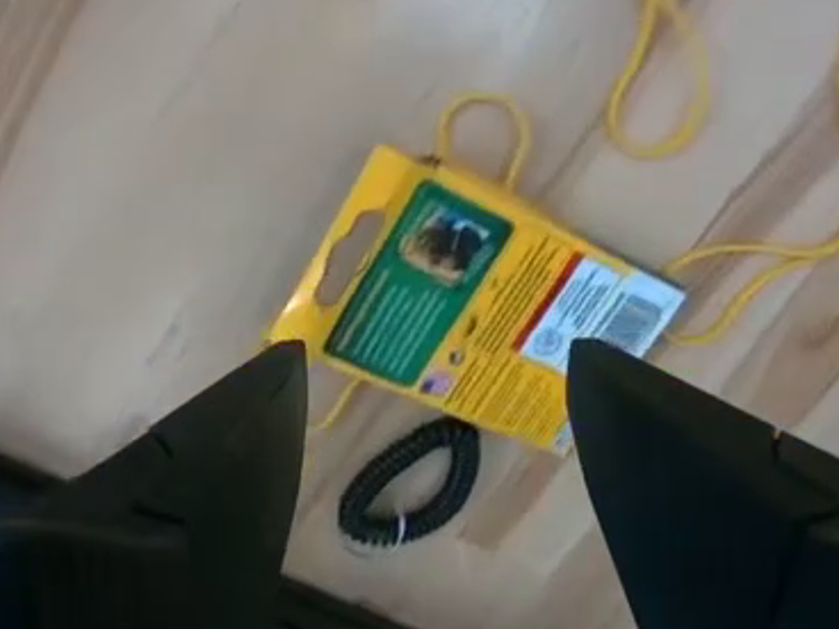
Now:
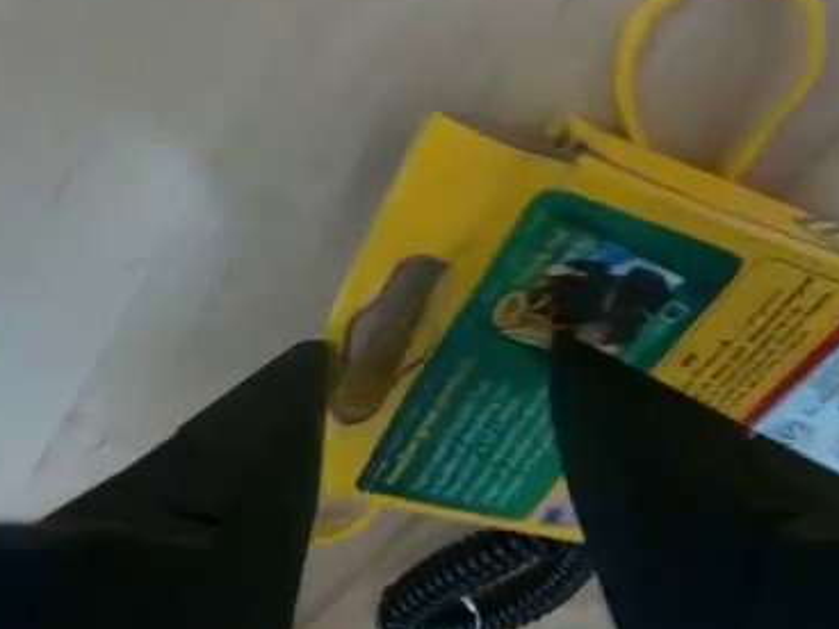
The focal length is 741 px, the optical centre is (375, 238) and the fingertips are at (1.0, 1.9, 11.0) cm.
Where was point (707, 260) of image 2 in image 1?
[498, 224]
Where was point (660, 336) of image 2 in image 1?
[479, 267]
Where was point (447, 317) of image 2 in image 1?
[378, 245]
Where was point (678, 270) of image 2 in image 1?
[485, 228]
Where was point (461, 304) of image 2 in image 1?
[385, 238]
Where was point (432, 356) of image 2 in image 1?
[369, 267]
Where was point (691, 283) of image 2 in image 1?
[492, 237]
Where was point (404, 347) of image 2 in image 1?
[358, 262]
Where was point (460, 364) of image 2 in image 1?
[382, 273]
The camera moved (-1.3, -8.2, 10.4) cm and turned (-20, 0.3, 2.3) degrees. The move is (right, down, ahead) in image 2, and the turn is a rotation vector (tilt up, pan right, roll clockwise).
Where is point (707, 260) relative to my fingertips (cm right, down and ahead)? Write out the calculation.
Same point in image 1: (498, 224)
Lens distortion: small
Without the rotation = (498, 224) rotated by (20, -0.3, -2.3) degrees = (497, -53)
Shift in y = -53 - 260 = -313 px
Pixels from centre = -53 - 238 = -291 px
Depth = (focal length · move down - pixels from centre · move ahead) / shift = (741 · (-8.2) - (-291) · 10.4) / (-313) = (-6076.2 - (-3026.4)) / (-313) = -3049.8 / (-313) = 9.7 cm
Right of the camera = (x - centre x) · depth / focal length = (707 - 375) · 9.7 / 741 = 4.3 cm
Down from the camera = (y - centre y) · depth / focal length = (260 - 238) · 9.7 / 741 = 0.3 cm
Offset = (right, down, depth) - fingertips = (4.3, 0.3, 9.7) - (1.0, 1.9, 11.0) = (3.3, -1.6, -1.3) cm
Is that point where the fingertips would close? no
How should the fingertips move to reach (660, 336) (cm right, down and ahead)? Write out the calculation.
Same point in image 1: (479, 267)
Lens distortion: small
Without the rotation = (479, 267) rotated by (20, -0.3, -2.3) degrees = (476, -4)
Shift in y = -4 - 336 = -340 px
Pixels from centre = -4 - 238 = -242 px
Depth = (focal length · move down - pixels from centre · move ahead) / shift = (741 · (-8.2) - (-242) · 10.4) / (-340) = (-6076.2 - (-2516.8)) / (-340) = -3559.4 / (-340) = 10.5 cm
Right of the camera = (x - centre x) · depth / focal length = (660 - 375) · 10.5 / 741 = 4.0 cm
Down from the camera = (y - centre y) · depth / focal length = (336 - 238) · 10.5 / 741 = 1.4 cm
Offset = (right, down, depth) - fingertips = (4.0, 1.4, 10.5) - (1.0, 1.9, 11.0) = (3.0, -0.5, -0.5) cm
Is that point where the fingertips would close? maybe
